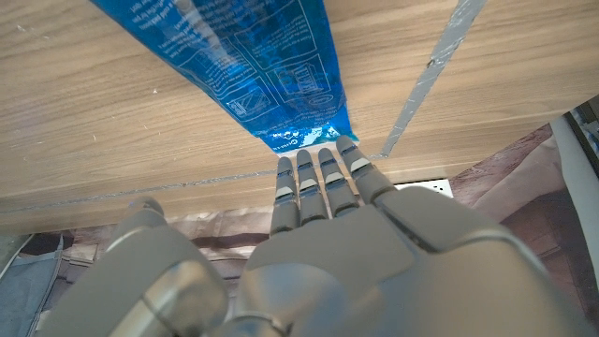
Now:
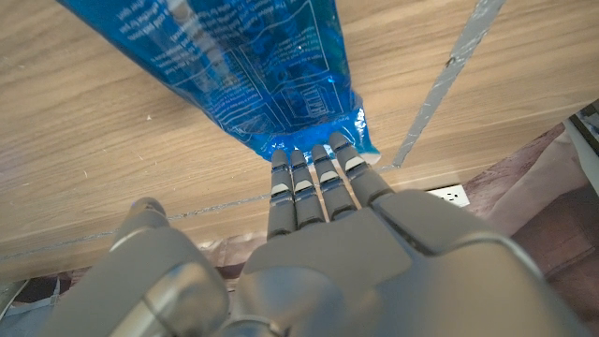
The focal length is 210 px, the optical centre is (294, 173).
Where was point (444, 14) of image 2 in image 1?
[422, 21]
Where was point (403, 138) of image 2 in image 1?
[390, 129]
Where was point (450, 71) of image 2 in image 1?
[431, 72]
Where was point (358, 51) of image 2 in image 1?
[346, 48]
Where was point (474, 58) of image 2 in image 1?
[453, 62]
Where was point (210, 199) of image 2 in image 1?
[207, 172]
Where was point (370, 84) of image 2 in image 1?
[356, 77]
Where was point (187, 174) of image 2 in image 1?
[187, 146]
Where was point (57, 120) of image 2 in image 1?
[73, 86]
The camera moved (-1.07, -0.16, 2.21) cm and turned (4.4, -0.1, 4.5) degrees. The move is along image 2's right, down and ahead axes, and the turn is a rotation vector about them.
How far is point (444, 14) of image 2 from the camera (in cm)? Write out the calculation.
Same point in image 1: (422, 21)
Lens distortion: small, but non-square pixels can throw off triangulation
Depth ≈ 12.8 cm
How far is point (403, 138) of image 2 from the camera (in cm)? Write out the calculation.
Same point in image 1: (390, 129)
Lens distortion: small
Without the rotation = (390, 129) rotated by (-4.4, 0.1, -4.5) degrees = (386, 138)
Disparity in x = 386 - 403 = -17 px
Pixels from centre = 386 - 294 = 92 px
Depth = (focal length × move right - pixels from centre × move ahead) / disparity = (210 × (-1.07) - 92 × 2.21) / (-17) = (-224.7 - 203.32) / (-17) = -428.02 / (-17) = 25.2 cm
